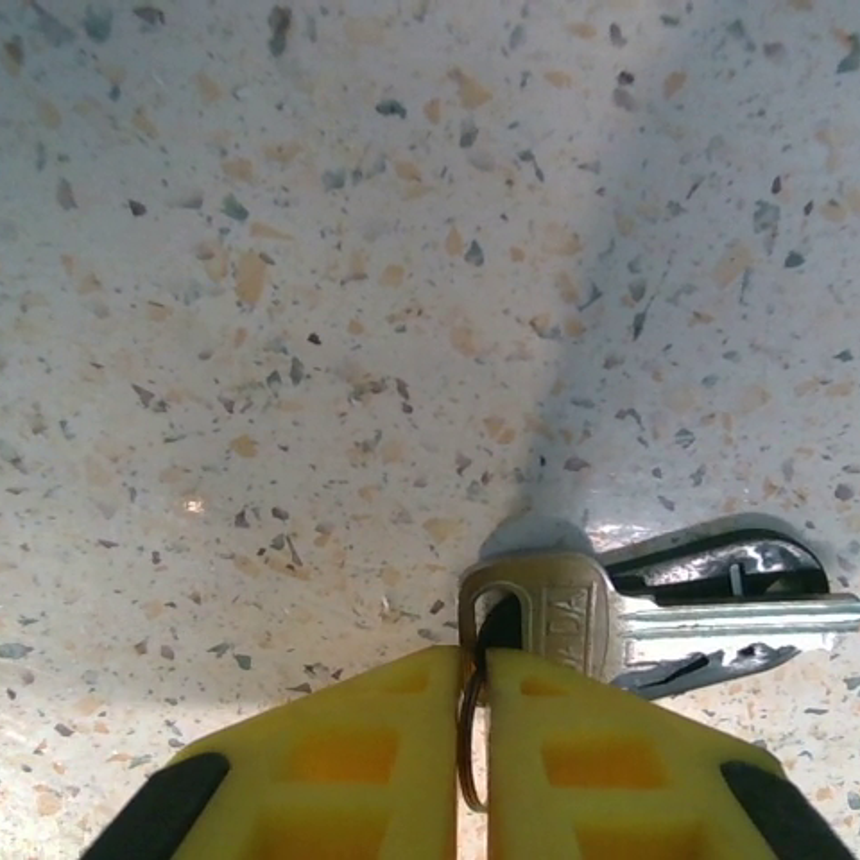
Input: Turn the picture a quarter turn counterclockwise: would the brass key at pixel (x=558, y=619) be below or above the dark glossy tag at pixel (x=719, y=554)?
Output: Below
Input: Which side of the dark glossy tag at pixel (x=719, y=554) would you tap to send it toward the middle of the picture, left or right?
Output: Right
